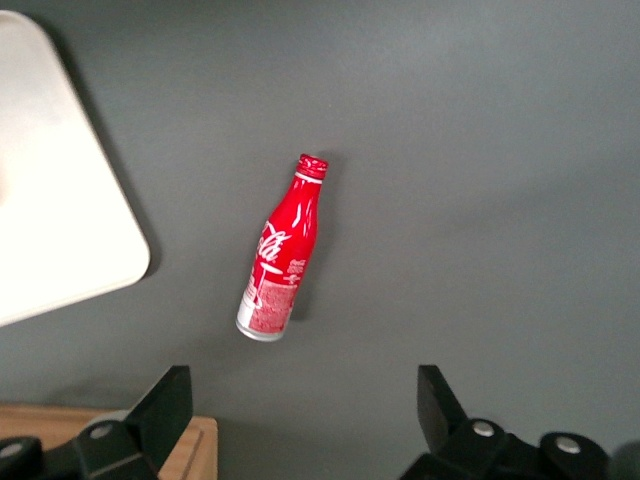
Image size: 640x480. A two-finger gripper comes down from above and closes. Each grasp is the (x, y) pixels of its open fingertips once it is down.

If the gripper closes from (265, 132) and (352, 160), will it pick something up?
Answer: No

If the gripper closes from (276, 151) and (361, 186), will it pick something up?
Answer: No

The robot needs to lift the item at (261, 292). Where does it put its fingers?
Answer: [[250, 236], [320, 257]]

